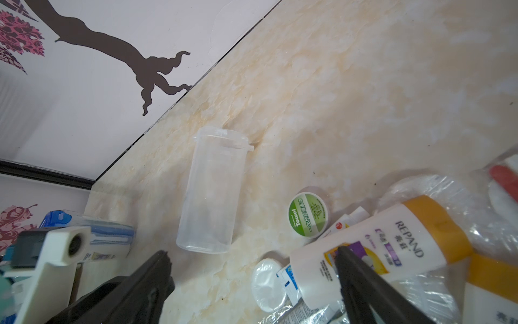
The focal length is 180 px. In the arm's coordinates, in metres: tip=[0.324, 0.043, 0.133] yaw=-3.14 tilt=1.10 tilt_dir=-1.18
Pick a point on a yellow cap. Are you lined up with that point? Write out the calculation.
Yellow cap: pixel (438, 227)
Where the gripper would land if lowered straight down: (313, 261)
Offset right in the image ~ 0.089 m
Offset up in the image ~ 0.022 m
Image right, in the arm's axes = (cos(yaw), sin(yaw)) = (cos(-3.14), sin(-3.14)) = (-1.000, -0.002)
Image up, in the arm's axes = (-sin(yaw), cos(yaw)) = (0.002, -1.000)
Move = offset right * image right + offset up * image up = 0.089 * (-1.000, -0.002) + 0.022 * (0.002, -1.000) = (-0.089, -0.022) m
New position = tip + move = (0.324, 0.043) + (-0.089, -0.022) = (0.235, 0.021) m
Length of the move = sqrt((-0.089)**2 + (-0.022)**2) = 0.092 m
Lined up (within 0.02 m)? 0.092 >= 0.02, so no
